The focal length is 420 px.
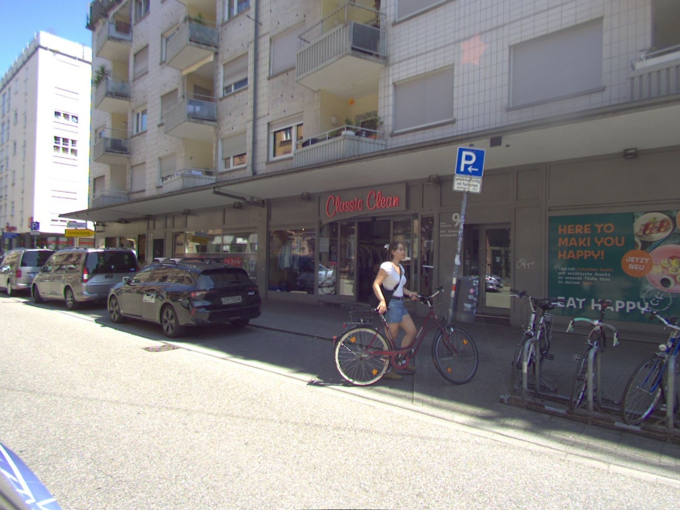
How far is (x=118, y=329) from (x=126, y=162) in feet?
49.3

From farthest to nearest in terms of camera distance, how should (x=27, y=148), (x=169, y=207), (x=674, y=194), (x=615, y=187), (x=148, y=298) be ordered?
(x=27, y=148), (x=169, y=207), (x=148, y=298), (x=615, y=187), (x=674, y=194)

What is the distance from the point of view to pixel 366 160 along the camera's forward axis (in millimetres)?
9381

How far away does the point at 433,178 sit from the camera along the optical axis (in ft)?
33.7

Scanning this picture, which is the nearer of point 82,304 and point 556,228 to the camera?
point 556,228

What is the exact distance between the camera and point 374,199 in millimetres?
11421

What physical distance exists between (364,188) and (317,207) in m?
1.93

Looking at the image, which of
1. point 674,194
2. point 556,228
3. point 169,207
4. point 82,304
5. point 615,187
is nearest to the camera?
point 674,194

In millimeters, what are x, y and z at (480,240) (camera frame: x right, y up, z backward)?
(3300, 336, -9910)

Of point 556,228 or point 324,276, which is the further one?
point 324,276

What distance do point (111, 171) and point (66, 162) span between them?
666 inches

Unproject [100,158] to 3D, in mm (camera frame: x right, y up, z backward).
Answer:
(-12055, 4710, -21553)

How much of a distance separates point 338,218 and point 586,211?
21.0 ft

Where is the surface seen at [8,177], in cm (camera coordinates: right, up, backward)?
(-3171, 726, -4120)

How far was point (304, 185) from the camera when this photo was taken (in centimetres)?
1197

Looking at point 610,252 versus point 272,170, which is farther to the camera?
point 272,170

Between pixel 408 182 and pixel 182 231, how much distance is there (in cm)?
1162

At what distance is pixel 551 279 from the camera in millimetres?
8426

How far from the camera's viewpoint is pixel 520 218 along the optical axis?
8.87 meters

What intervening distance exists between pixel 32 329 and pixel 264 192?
268 inches

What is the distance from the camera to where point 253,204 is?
1418 cm

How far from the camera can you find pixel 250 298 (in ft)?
27.7

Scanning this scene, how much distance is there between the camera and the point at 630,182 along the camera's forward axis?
24.9 ft
